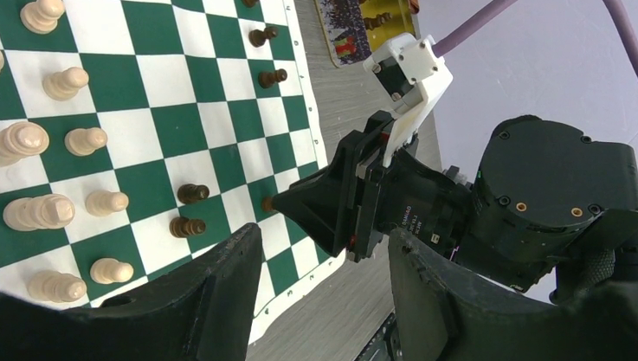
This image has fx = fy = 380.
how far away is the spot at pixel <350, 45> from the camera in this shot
Close to 45.0 centimetres.
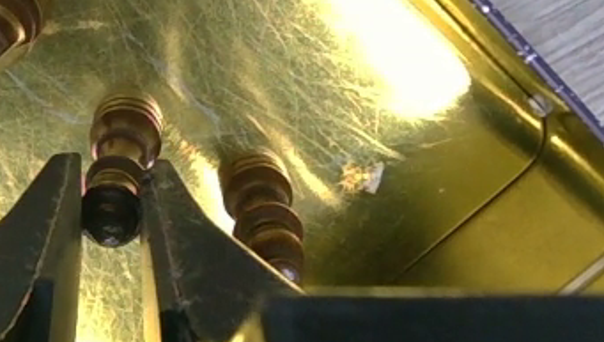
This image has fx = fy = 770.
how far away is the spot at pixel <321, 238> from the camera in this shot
Close to 20.6 centimetres.
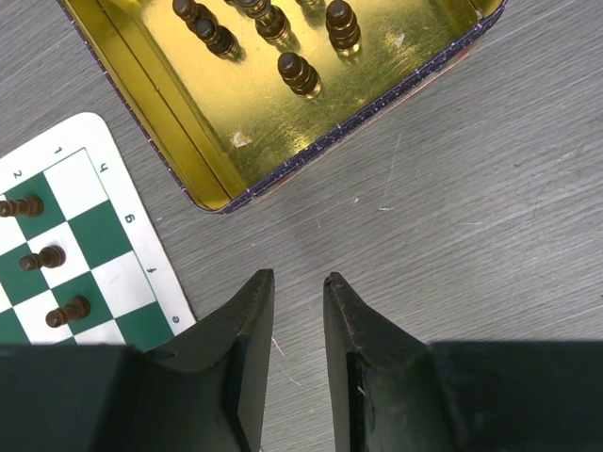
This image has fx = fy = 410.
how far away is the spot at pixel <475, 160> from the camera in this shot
Close to 22.3 centimetres.
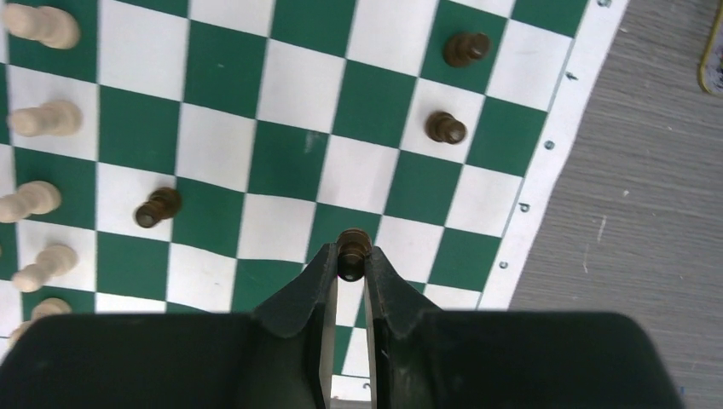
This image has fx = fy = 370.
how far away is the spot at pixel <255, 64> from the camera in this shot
Close to 17.3 centimetres.
